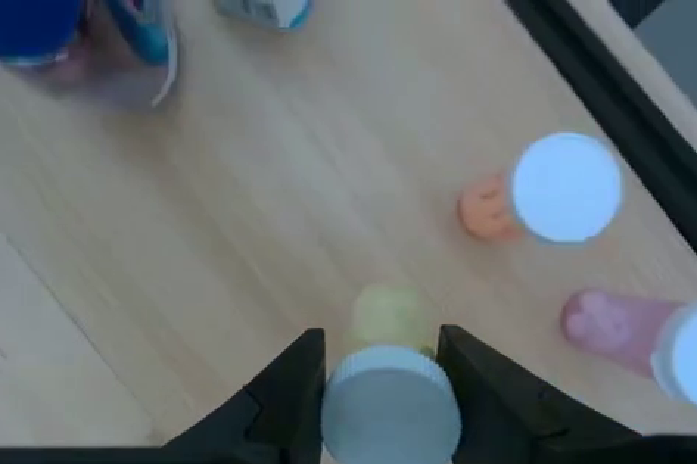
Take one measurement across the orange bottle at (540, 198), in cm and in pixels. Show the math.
Real span ≈ 2.3 cm
Edge pixels: (540, 140), (540, 237)
Apparent span = 237 - 140 = 97 px
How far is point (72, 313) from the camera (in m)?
0.178
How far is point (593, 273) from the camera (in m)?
0.174
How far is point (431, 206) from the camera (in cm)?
17.4
